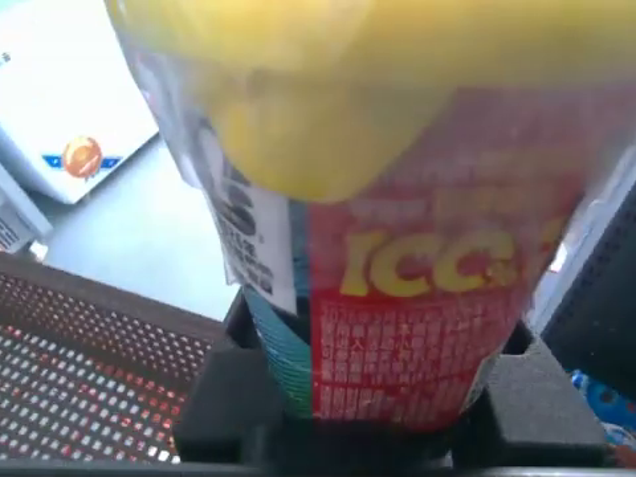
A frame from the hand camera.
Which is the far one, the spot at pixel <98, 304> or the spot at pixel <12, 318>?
The spot at pixel <12, 318>.

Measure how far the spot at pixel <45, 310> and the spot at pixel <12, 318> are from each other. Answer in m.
About 0.062 m.

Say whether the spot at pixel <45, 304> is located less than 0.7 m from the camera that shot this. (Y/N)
Y.

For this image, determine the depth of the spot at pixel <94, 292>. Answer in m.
About 0.333 m.

